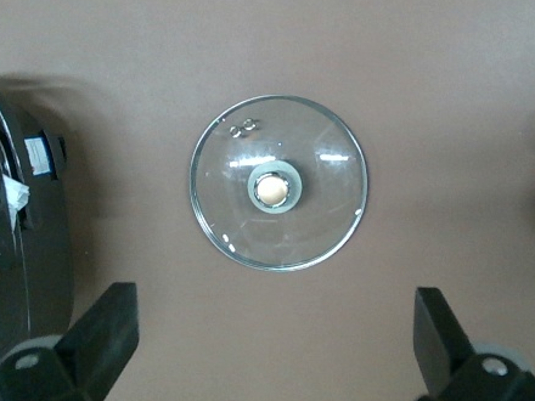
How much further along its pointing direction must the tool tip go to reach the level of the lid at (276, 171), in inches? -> Close to 17.4 inches.
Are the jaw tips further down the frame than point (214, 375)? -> No.
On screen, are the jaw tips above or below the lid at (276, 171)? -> The jaw tips appear below the lid at (276, 171) in the photo.
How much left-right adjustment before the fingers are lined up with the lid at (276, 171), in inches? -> Estimate: 1.1 inches left.
